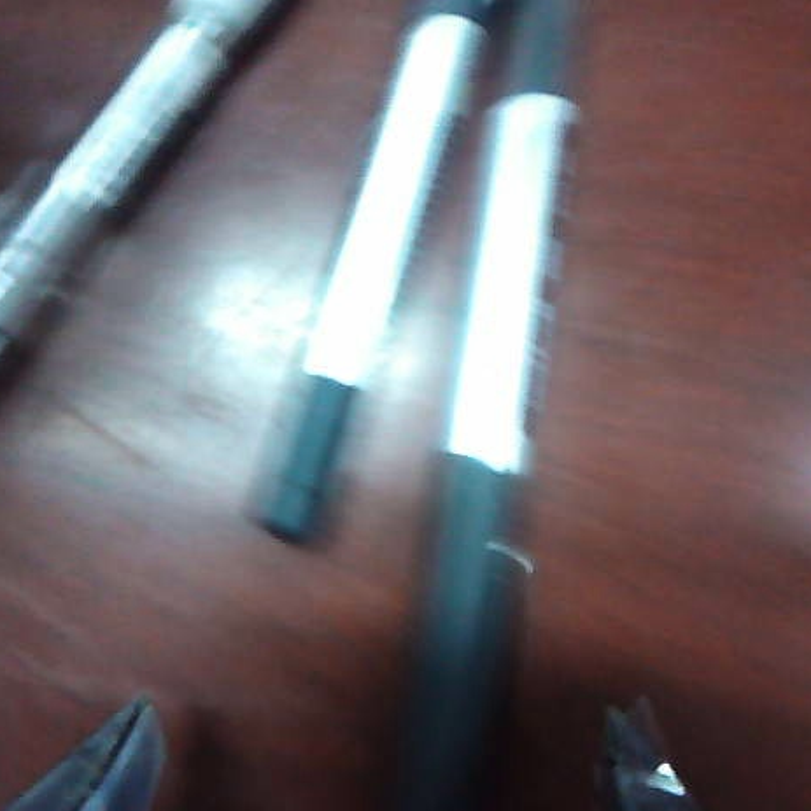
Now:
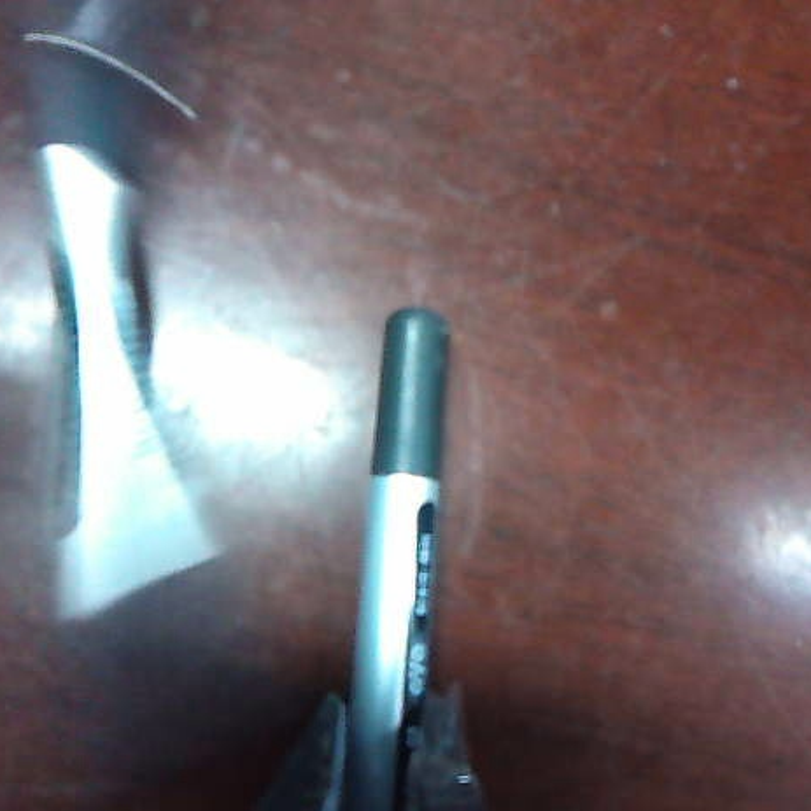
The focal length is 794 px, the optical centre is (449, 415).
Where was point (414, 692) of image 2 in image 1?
moved
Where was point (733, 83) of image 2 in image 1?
out of view
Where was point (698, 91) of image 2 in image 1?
out of view
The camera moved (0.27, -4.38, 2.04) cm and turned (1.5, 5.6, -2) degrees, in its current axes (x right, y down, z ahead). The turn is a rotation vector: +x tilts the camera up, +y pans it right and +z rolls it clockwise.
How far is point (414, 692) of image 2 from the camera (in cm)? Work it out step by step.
In image 1: it moved, so can't triangulate
Depth ≈ 10.2 cm
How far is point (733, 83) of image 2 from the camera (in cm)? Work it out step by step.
In image 1: out of view, so can't triangulate
Depth ≈ 14.3 cm
